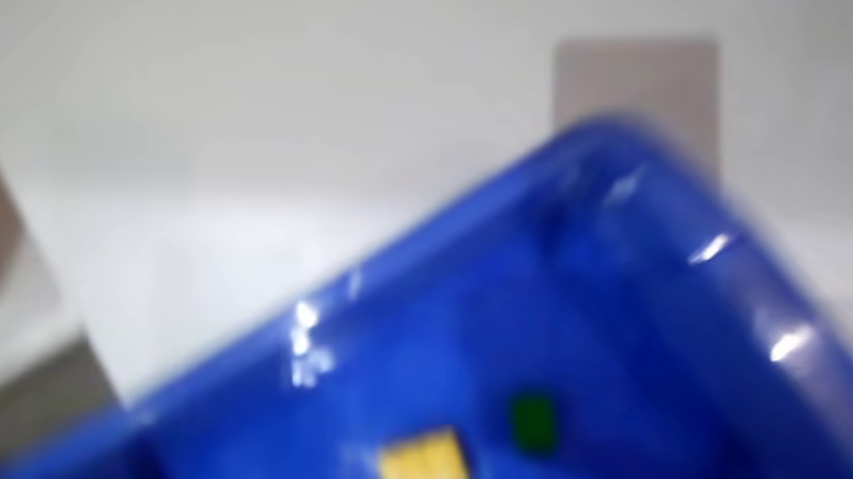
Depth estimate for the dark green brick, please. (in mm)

180 millimeters.

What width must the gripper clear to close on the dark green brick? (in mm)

14 millimeters.

